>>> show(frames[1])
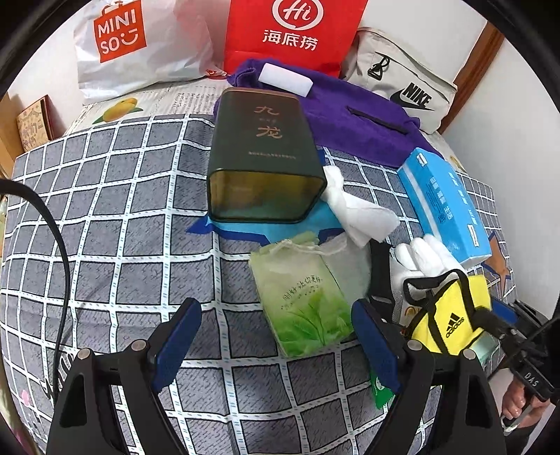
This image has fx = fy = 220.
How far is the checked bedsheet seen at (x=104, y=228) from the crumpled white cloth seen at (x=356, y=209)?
Approximately 22.1cm.
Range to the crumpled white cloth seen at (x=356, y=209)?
Approximately 17.4cm.
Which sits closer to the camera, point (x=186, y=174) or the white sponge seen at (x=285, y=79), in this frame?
Point (x=186, y=174).
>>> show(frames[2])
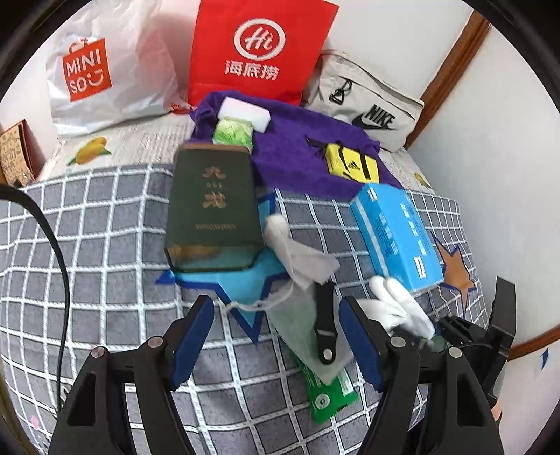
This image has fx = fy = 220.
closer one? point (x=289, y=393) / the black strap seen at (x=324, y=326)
Point (x=289, y=393).
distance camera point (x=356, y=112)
Approximately 38.2cm.
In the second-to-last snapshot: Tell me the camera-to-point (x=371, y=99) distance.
Approximately 33.6cm.
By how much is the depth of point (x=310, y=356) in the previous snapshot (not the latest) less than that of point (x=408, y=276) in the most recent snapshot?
7.0cm.
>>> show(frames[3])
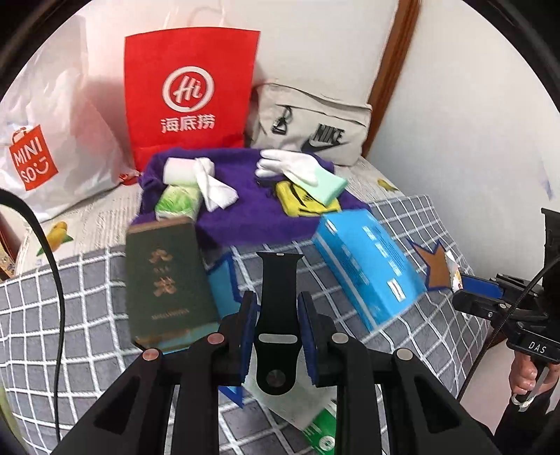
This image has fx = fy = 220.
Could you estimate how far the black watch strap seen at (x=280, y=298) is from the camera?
Approximately 12.1cm.
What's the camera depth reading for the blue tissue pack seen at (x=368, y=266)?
Approximately 23.1cm.
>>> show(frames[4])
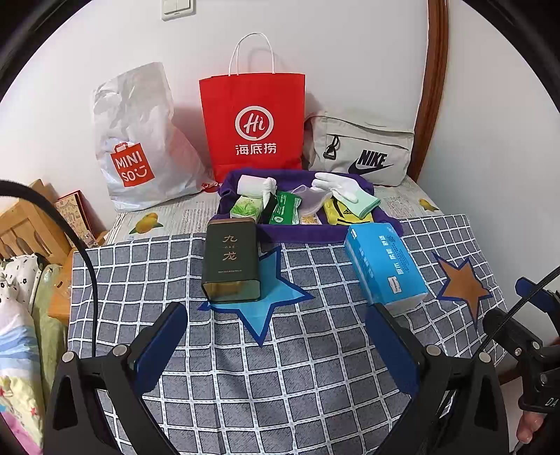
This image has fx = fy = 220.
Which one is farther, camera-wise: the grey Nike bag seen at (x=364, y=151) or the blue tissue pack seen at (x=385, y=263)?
The grey Nike bag.
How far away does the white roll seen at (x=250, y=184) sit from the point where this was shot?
Approximately 45.5cm.
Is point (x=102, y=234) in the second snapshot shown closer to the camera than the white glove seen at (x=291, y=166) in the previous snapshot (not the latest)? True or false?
True.
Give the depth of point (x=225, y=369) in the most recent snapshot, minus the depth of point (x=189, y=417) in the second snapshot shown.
11.0cm.
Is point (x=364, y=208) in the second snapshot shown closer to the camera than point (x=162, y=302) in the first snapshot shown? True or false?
False.
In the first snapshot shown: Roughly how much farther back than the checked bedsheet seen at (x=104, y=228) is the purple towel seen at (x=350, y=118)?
Approximately 14.9cm.
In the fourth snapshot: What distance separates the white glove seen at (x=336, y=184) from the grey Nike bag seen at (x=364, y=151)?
Approximately 13.9cm.
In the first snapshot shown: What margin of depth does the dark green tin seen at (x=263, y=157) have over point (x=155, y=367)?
Approximately 6.6cm.
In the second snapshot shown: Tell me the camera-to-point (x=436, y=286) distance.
Approximately 28.4cm.
